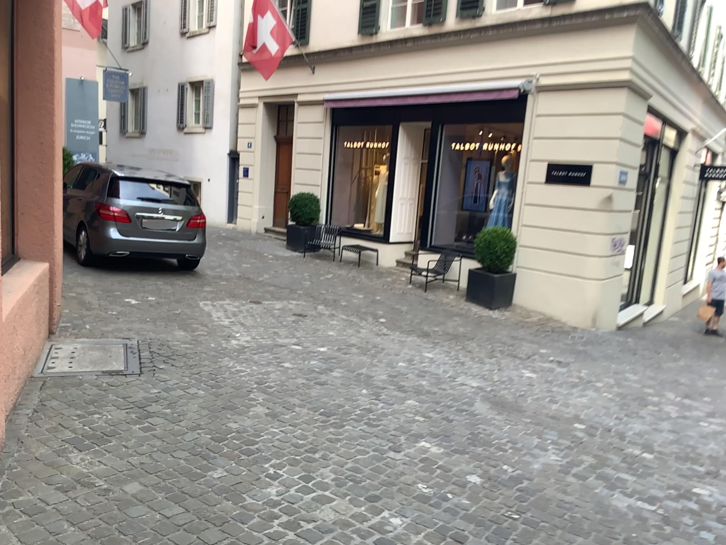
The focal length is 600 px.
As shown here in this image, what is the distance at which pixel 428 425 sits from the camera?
4.09 meters

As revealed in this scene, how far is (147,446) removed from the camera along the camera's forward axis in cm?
320

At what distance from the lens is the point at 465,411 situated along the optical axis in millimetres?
4562

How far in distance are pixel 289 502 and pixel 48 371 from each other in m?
2.25

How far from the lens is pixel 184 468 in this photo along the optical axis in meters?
2.99

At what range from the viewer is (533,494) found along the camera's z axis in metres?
3.26

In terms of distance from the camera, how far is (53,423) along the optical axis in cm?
329

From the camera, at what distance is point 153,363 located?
15.2 ft

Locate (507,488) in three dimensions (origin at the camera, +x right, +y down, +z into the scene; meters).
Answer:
(0.82, 1.17, 3.28)

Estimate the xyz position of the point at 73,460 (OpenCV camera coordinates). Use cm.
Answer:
(-136, 90, 291)

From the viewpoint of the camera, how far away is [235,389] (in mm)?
4297

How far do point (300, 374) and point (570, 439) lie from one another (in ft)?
6.80

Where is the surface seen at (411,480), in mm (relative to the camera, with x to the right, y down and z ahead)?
(286, 1095, 3201)

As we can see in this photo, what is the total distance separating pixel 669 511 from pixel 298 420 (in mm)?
2190

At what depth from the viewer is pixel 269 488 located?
9.50 ft
